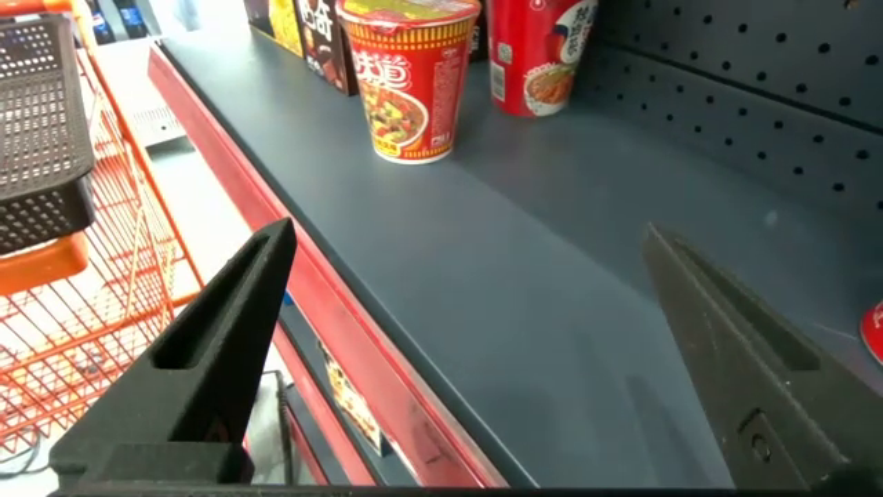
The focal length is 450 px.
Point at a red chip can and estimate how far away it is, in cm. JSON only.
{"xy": [541, 28], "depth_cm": 36.6}
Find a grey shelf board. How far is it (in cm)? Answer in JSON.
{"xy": [479, 243], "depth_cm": 30.4}
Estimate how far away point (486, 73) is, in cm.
47.7
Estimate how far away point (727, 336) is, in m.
0.087
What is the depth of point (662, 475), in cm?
20.6
